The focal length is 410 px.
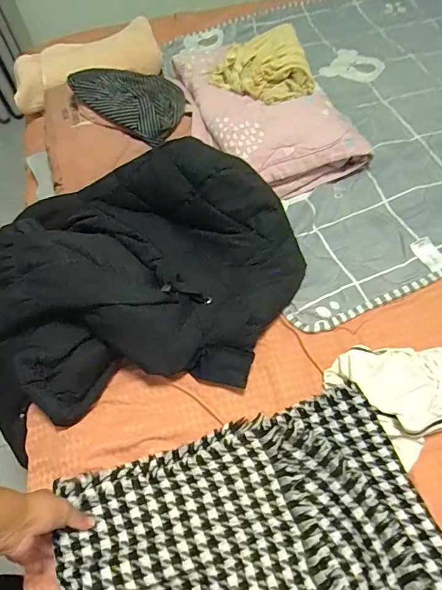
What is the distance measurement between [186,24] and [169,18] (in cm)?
6.9

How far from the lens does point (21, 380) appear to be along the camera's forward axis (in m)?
0.651

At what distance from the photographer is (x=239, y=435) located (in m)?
0.621

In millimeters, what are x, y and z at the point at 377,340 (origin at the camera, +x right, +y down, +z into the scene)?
(270, 78, 706)

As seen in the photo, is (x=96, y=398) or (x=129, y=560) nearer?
(x=129, y=560)

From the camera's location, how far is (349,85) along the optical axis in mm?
1073

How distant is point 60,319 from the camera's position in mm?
650

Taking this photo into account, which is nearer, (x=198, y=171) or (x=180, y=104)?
(x=198, y=171)

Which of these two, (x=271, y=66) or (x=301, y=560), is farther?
(x=271, y=66)

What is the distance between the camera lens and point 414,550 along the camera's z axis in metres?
0.540

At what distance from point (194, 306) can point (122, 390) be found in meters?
0.184

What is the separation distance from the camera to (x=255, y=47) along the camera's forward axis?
942 mm

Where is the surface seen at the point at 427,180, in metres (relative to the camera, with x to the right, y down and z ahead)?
(0.452, -0.251, 0.895)

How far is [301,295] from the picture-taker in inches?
29.09

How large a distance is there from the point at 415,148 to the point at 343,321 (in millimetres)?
500

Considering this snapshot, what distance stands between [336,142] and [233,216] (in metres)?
0.303

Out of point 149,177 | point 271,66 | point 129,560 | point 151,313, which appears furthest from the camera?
point 271,66

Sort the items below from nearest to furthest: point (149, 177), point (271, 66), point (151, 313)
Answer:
point (151, 313)
point (149, 177)
point (271, 66)

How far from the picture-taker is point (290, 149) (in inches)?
32.55

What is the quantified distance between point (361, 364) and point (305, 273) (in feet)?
0.647

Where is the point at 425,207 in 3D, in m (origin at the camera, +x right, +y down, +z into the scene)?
(0.423, -0.182, 0.848)

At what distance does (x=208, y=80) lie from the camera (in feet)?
3.007

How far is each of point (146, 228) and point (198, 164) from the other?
0.142 meters
